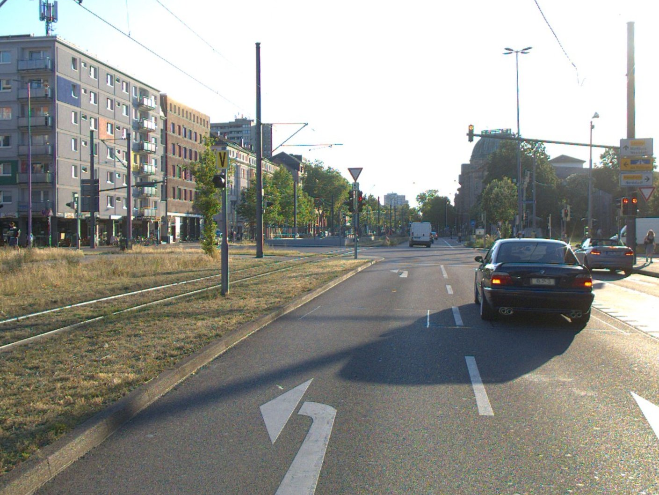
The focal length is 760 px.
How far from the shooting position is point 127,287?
19.7m

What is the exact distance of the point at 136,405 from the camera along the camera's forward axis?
244 inches

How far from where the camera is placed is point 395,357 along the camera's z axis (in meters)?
9.23

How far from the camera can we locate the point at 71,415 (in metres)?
5.83

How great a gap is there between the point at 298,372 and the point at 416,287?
12323 mm

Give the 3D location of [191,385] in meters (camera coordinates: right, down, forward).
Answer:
(-1.34, 1.28, 7.39)

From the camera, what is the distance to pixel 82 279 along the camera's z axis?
22.6 meters

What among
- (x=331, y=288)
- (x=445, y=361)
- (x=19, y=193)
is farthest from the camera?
(x=19, y=193)

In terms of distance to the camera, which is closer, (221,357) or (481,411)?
(481,411)

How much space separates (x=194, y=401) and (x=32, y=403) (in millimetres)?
1339

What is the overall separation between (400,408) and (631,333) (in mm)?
6607

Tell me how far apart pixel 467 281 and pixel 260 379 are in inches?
628

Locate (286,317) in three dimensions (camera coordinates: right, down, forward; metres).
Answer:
(-0.73, 1.14, 13.05)

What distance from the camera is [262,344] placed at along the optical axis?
1007 centimetres

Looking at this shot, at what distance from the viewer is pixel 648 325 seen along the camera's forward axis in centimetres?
1278

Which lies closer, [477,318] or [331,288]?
[477,318]

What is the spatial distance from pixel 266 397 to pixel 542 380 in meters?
3.05

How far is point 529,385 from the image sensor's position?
7.74m

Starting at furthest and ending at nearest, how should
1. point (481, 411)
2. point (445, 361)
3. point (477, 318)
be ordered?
point (477, 318) > point (445, 361) > point (481, 411)

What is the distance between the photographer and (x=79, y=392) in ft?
21.7

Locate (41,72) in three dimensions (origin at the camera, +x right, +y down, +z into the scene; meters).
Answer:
(-29.80, -17.28, 77.89)

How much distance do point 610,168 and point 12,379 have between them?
3557 cm
